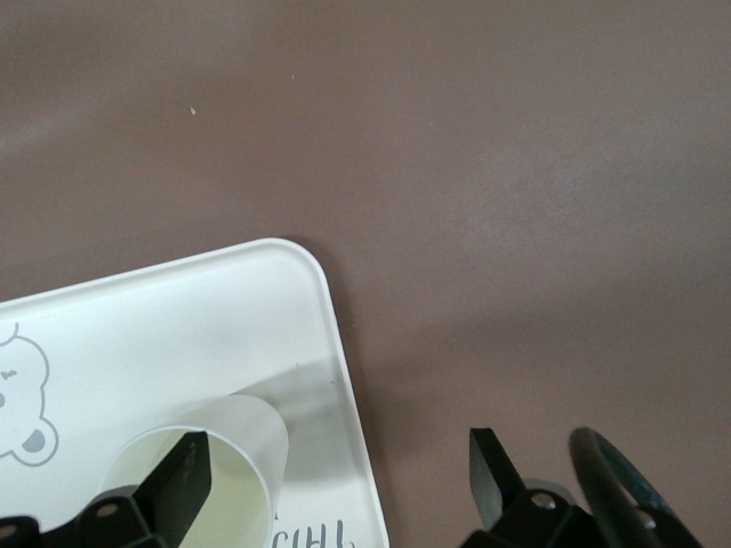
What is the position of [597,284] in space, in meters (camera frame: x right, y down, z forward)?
(0.137, 0.005, 0.263)

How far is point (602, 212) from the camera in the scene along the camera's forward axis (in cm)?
26.2

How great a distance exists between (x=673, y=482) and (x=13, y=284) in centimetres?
42.3

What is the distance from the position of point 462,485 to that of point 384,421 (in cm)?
6.1

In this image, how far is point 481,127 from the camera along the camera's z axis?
0.263m

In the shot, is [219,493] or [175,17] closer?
[219,493]

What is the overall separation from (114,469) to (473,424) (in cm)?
19.1

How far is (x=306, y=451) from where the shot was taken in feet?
0.880

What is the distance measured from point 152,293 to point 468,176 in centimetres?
20.5

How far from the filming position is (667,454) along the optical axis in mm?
264

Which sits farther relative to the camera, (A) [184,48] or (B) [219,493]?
(A) [184,48]

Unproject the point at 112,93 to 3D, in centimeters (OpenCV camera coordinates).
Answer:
(-15.7, -11.2, 26.9)

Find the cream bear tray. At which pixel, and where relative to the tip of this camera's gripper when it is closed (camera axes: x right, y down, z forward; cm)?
[171, 331], offset (-10.9, -2.6, 10.5)

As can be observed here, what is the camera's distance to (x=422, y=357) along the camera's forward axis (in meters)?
0.267

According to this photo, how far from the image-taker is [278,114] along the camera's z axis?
0.875 ft

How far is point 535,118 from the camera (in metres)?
0.262

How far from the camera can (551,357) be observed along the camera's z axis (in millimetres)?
265
